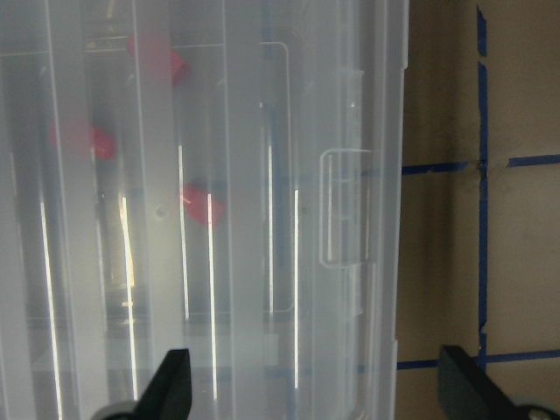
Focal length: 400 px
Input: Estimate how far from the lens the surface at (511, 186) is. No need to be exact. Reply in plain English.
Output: It's roughly 0.47 m from the lens.
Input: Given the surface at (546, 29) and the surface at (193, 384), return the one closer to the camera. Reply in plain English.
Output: The surface at (193, 384) is closer to the camera.
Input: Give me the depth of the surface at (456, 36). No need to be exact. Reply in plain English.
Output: Close to 0.45 m.
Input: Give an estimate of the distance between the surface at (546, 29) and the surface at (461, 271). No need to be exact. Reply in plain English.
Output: They're about 0.29 m apart.
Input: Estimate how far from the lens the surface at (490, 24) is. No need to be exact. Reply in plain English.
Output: It's roughly 0.44 m from the lens.
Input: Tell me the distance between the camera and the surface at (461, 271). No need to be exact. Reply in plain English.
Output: Looks like 0.48 m.
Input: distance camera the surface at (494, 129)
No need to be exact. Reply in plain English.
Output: Approximately 0.46 m.
